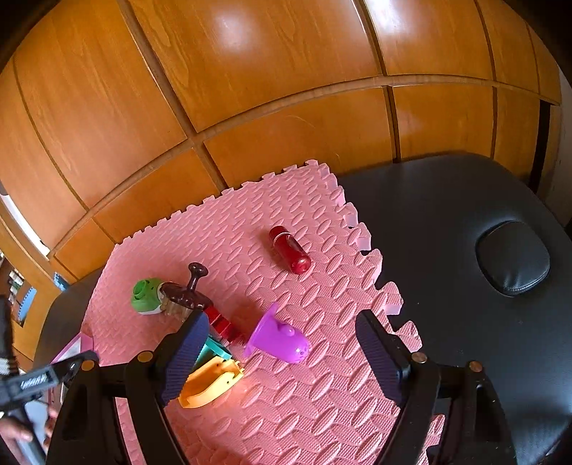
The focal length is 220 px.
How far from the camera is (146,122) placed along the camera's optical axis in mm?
333

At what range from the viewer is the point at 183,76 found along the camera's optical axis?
0.293 m

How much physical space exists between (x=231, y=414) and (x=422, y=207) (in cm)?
33.7

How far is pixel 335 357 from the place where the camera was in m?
0.165

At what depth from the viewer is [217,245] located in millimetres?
329

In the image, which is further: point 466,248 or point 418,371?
point 466,248

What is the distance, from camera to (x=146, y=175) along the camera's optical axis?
407mm

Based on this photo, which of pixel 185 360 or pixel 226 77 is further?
pixel 226 77

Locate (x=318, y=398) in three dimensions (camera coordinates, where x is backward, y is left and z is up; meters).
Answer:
(-0.143, -0.027, -0.135)

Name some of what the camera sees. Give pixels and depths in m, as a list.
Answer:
- pink foam mat (322, 394): 0.145 m
- red cylinder (290, 251): 0.242 m
- black padded table (466, 251): 0.195 m
- purple cup (281, 339): 0.163 m
- green round toy (144, 296): 0.246 m

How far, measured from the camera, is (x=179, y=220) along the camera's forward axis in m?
0.436

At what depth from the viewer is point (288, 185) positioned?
389 mm

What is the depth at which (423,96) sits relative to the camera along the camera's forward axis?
0.336 meters

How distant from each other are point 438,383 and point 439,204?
287mm

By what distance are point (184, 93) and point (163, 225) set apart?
288mm

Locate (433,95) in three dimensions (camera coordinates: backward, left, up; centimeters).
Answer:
(-33.2, -31.7, 30.6)

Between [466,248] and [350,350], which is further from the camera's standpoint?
[466,248]

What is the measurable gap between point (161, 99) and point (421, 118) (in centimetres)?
52.3
